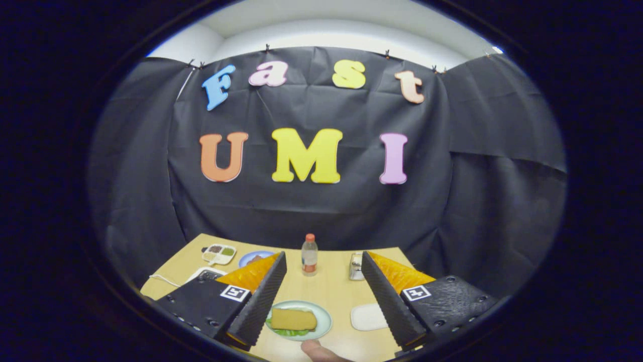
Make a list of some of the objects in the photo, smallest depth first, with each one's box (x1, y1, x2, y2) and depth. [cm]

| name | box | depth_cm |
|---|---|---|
| plastic bottle | [301, 234, 318, 276] | 52.9 |
| white divided tray | [202, 244, 237, 265] | 56.7 |
| purple letter | [249, 61, 288, 86] | 68.3 |
| orange letter | [394, 71, 424, 104] | 71.1 |
| yellow letter | [332, 59, 366, 89] | 71.8 |
| orange letter | [199, 132, 248, 182] | 72.7 |
| yellow letter | [272, 128, 343, 184] | 81.0 |
| purple letter | [379, 133, 407, 184] | 83.1 |

